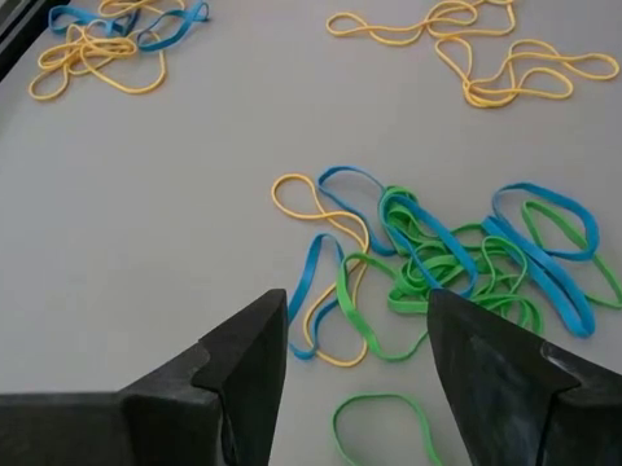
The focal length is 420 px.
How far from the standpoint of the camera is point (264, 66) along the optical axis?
34.7 centimetres

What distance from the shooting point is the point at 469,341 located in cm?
8.1

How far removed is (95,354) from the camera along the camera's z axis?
9.18 inches

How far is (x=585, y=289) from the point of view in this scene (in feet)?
0.775

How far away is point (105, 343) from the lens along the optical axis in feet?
0.773

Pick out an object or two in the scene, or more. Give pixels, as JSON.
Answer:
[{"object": "mixed rubber bands", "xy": [458, 259]}]

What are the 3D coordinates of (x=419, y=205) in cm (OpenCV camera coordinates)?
(7.0, -1.8, 27.0)

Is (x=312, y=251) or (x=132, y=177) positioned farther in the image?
(x=132, y=177)

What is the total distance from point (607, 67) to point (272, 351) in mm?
377

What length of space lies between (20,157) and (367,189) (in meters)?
0.255

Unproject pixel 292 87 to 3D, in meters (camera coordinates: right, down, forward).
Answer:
(-0.015, -0.115, 0.333)

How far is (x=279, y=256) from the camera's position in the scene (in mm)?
258

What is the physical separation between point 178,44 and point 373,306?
28.6cm

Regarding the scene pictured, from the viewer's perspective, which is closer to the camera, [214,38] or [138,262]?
[138,262]

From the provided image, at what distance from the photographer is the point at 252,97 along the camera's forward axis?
0.329m

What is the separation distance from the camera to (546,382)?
59mm

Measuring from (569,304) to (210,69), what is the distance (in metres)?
0.310

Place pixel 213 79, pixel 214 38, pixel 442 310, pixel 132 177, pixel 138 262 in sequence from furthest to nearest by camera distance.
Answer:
pixel 214 38 → pixel 213 79 → pixel 132 177 → pixel 138 262 → pixel 442 310
